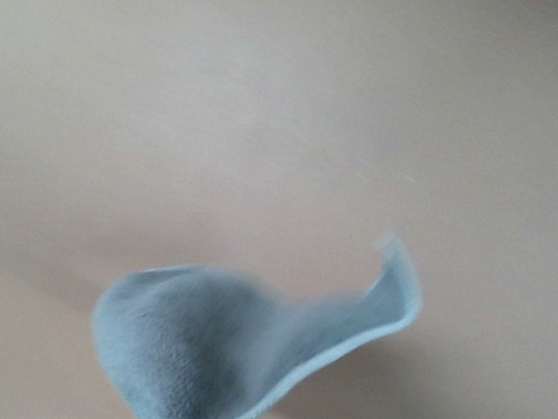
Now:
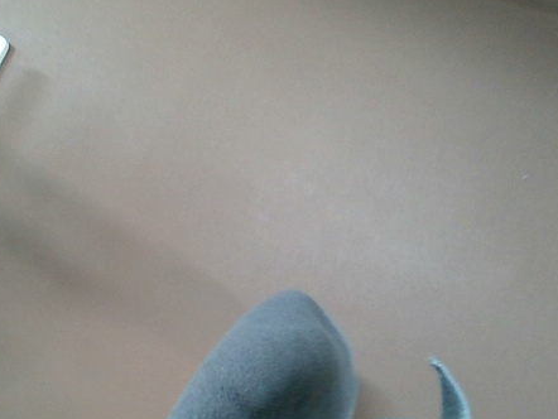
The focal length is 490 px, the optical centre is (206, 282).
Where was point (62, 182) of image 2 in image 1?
out of view
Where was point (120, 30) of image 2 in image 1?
out of view
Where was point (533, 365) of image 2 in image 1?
[274, 225]
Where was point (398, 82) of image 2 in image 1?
out of view
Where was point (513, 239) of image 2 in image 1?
[245, 88]
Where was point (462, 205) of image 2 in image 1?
[192, 55]
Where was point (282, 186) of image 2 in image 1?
[7, 61]
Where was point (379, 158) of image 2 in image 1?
[102, 11]
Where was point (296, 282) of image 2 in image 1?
[38, 172]
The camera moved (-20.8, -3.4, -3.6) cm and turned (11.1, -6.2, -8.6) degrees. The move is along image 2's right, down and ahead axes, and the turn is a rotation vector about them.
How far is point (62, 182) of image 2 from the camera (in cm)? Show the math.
Same point in image 1: out of view, so can't triangulate
Depth by eye: about 69.9 cm
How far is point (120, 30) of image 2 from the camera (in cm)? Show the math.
Same point in image 1: out of view, so can't triangulate
Depth by eye: about 69.8 cm
